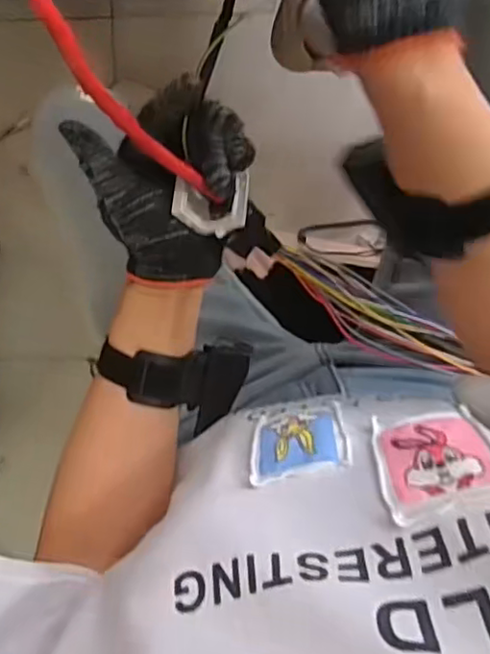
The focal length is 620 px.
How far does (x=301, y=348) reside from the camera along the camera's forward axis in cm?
57.6

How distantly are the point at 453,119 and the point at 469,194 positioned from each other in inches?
1.40

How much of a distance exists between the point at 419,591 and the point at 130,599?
114mm

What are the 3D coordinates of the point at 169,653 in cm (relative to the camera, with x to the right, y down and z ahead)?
(-2.9, 11.6, 24.5)

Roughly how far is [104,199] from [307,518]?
21.5cm

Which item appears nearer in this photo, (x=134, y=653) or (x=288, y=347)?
(x=134, y=653)

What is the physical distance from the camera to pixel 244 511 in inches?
11.52

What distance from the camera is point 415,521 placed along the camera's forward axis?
265 millimetres

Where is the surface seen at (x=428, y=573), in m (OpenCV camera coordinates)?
(0.064, 0.086, 0.252)

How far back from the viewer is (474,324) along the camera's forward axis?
347 mm

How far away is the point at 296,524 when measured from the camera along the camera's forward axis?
28.1 centimetres

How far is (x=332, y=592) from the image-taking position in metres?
0.251

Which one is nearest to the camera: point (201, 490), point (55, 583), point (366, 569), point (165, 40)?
point (366, 569)

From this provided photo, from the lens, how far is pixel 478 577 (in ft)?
0.797

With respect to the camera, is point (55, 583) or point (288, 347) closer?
point (55, 583)

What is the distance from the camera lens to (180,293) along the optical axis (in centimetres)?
42.0

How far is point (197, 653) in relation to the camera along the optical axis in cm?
24.1

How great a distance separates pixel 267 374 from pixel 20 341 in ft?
2.435

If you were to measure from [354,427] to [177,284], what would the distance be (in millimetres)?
148

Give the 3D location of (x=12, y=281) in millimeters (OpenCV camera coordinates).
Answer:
(-432, -84, 1104)

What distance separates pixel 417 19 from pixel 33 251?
974 millimetres

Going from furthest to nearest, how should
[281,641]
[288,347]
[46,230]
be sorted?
[46,230]
[288,347]
[281,641]

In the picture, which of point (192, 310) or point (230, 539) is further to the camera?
point (192, 310)
